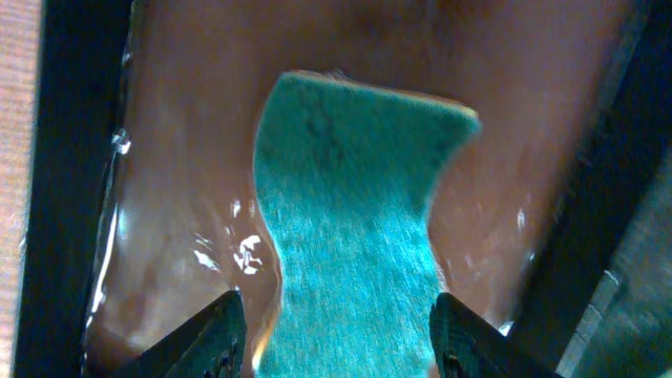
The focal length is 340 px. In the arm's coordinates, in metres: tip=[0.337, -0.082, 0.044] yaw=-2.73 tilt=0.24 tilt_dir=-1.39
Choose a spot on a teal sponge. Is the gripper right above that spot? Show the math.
Teal sponge: pixel (351, 210)
Where the gripper would land: (330, 246)
Gap right in the image ≈ 0.009 m
Gap up in the image ≈ 0.016 m
Image right, in the arm's axes = (cos(yaw), sin(yaw)) = (cos(-2.73), sin(-2.73)) = (-0.916, -0.400)
Image up, in the arm's axes = (-sin(yaw), cos(yaw)) = (0.400, -0.916)
Move = gap right × image right + gap up × image up = 0.009 × (-0.916, -0.400) + 0.016 × (0.400, -0.916) = (-0.002, -0.018) m
New position = tip + move = (0.337, -0.082) + (-0.002, -0.018) = (0.335, -0.100) m
Length of the move = √((-0.002)² + (-0.018)²) = 0.018 m
Lined up (within 0.02 m)? 0.018 < 0.02, so yes
